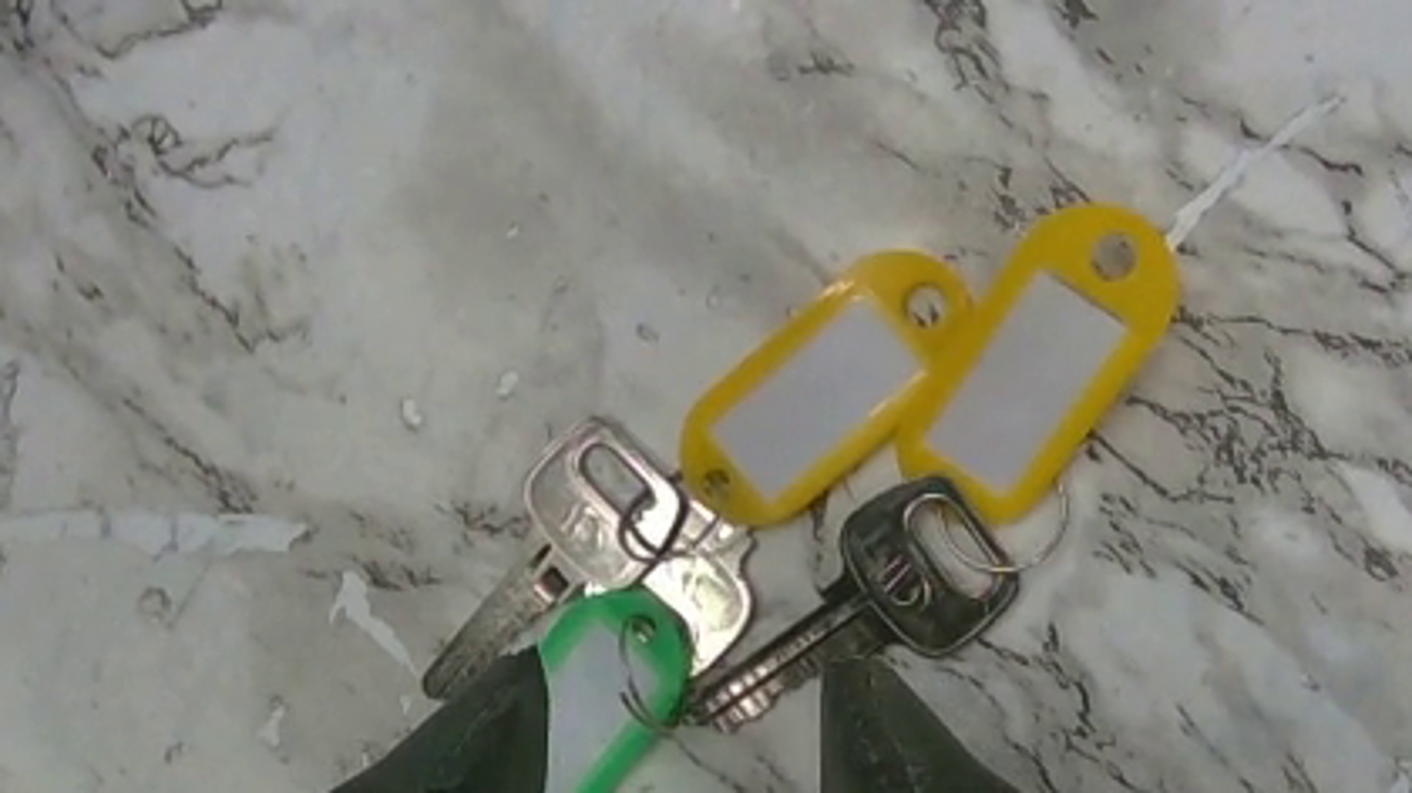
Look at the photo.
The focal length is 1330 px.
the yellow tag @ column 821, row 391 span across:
2.1 cm
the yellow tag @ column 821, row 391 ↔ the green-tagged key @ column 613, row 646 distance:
4.9 cm
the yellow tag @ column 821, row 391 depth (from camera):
19.0 cm
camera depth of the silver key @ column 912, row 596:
18.9 cm
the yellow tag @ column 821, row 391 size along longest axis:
4.8 cm
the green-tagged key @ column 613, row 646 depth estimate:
19.9 cm
